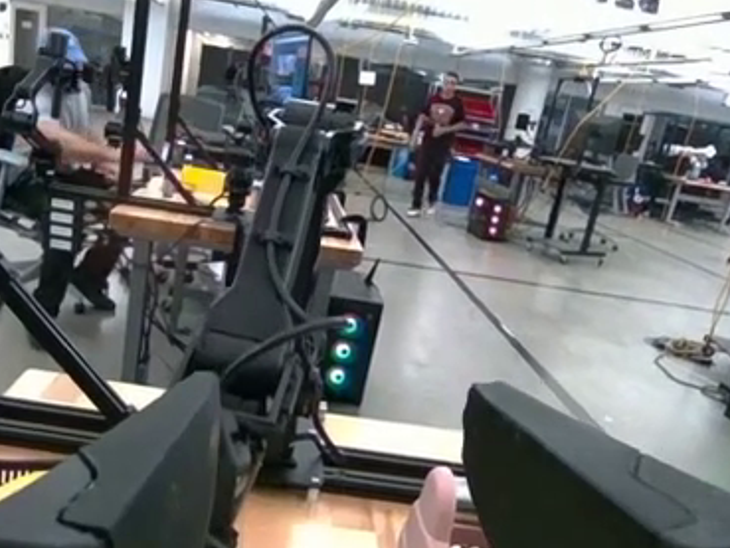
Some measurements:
lens-to-point (72, 159) distance:
1965 mm
camera range to point (641, 236):
6441 mm
point (20, 438) distance from lens:
668 mm
point (669, 503) distance from lens:
67 mm
3D distance between point (72, 159) and point (95, 505):
2149 mm
point (459, 44) depth:
5410 mm
depth reading for point (303, 442):
774 mm
